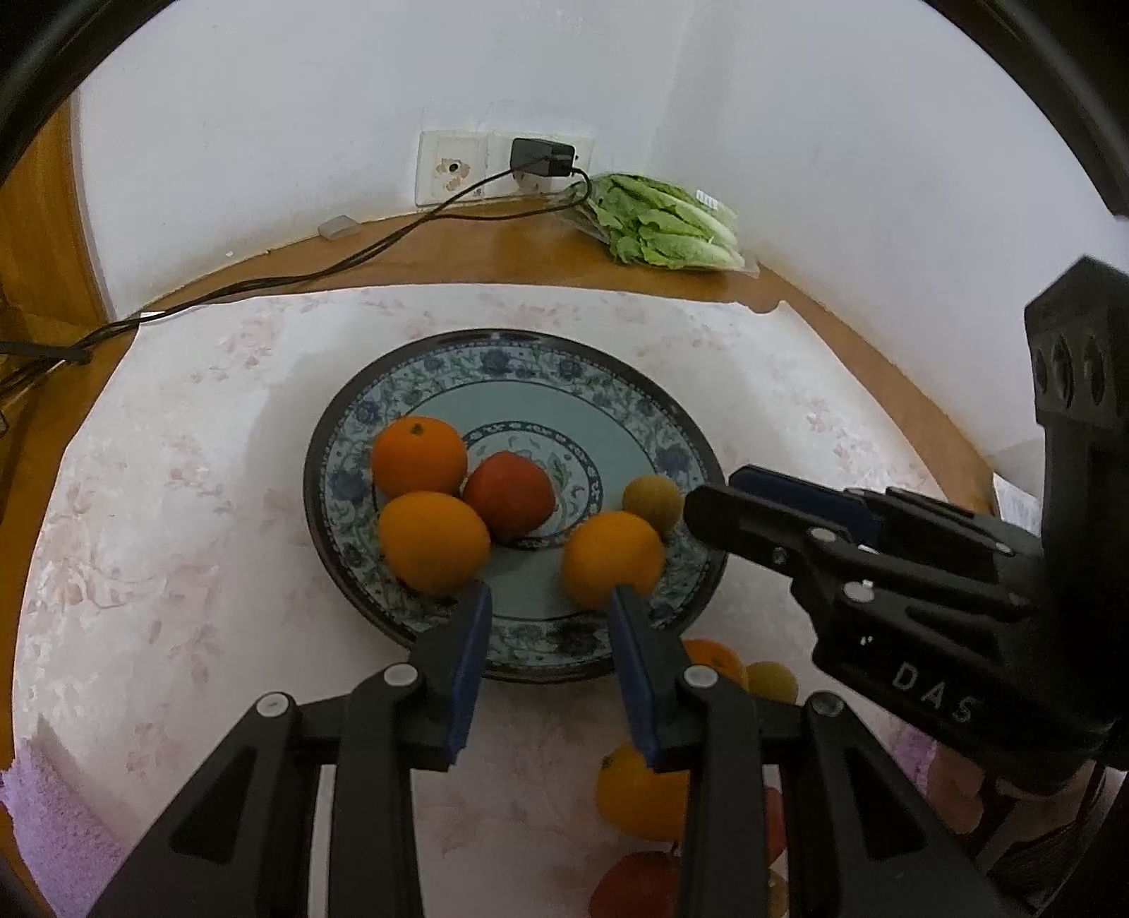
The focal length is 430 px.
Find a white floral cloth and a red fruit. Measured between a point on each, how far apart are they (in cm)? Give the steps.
White floral cloth: pixel (182, 594), depth ~ 11.8 cm
Red fruit: pixel (507, 489), depth ~ 14.4 cm
Offset in the image plane ~ 13.3 cm
Depth offset = 14.4 - 11.8 = 2.6 cm
Distance = sqrt(offset in the image plane**2 + depth offset**2) = sqrt(13.3**2 + 2.6**2) = 13.6 cm
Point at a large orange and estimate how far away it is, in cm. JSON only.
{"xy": [417, 454], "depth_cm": 14.3}
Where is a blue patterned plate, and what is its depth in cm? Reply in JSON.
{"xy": [550, 400], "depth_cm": 21.5}
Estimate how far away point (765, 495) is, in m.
0.140
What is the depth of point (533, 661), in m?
0.126
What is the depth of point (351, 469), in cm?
16.0
